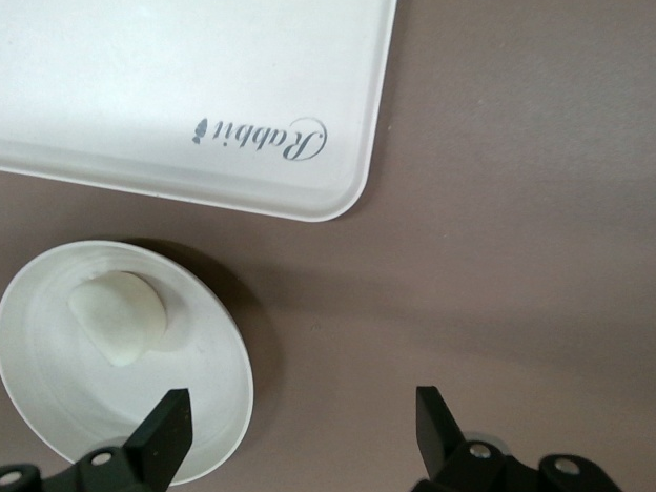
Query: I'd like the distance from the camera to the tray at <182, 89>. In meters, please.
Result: The tray at <182, 89> sits about 0.258 m away.
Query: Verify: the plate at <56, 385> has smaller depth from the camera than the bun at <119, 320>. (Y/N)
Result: N
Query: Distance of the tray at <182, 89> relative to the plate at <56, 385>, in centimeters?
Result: 25.6 cm
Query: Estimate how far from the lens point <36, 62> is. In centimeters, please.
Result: Point <36, 62> sits about 26.7 cm away.
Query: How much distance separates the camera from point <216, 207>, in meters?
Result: About 0.279 m from the camera.
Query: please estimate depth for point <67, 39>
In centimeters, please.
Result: Point <67, 39> sits about 26.0 cm away.
